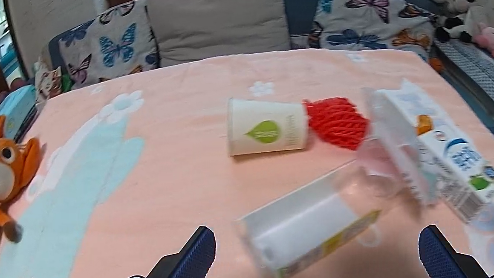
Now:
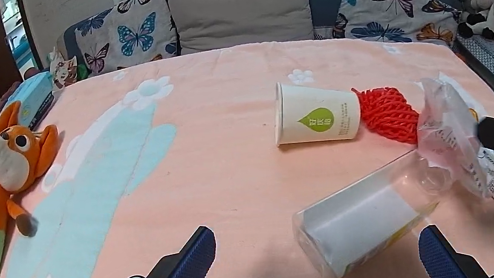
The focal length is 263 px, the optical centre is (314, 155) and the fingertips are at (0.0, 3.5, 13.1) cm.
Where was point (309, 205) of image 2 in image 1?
[246, 213]
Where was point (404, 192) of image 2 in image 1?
[351, 199]
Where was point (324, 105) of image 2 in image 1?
[270, 118]
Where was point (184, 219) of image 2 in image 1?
[148, 227]
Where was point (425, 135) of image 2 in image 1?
[362, 145]
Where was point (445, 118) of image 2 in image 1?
[375, 127]
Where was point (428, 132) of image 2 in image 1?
[364, 142]
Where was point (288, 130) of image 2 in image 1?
[238, 143]
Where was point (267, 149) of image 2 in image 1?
[223, 159]
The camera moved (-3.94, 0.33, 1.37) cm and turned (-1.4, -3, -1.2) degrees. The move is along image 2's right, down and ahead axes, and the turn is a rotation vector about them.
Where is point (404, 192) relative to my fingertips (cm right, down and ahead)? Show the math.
Same point in image 1: (351, 199)
Lens distortion: too large to triangulate
Estimated depth ≈ 24.9 cm
Right of the camera ≈ 8.9 cm
Down from the camera ≈ 3.6 cm
Offset = (right, down, depth) − fingertips = (8.9, 3.6, 24.9) − (0.0, 3.5, 13.1) = (8.9, 0.1, 11.8) cm
Would the fingertips close on that exact spot? no
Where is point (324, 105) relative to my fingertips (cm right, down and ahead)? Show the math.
Same point in image 1: (270, 118)
Lens distortion: small
With the camera's turn undone = (270, 118) rotated by (1.4, 3, 1.2) degrees = (285, 111)
Disparity in x = 285 − 324 = -39 px
Pixels from centre = 285 − 314 = -29 px
Depth = (focal length × move right − pixels from centre × move ahead) ÷ disparity = (263 × (-3.94) − (-29) × 1.37) ÷ (-39) = (-1036.22 − (-39.73)) ÷ (-39) = -996.49 ÷ (-39) = 25.6 cm
Right of the camera ≈ 0.9 cm
Down from the camera ≈ -5.0 cm
Offset = (right, down, depth) − fingertips = (0.9, -5.0, 25.6) − (0.0, 3.5, 13.1) = (0.9, -8.5, 12.5) cm
Would the fingertips close on that exact spot? no
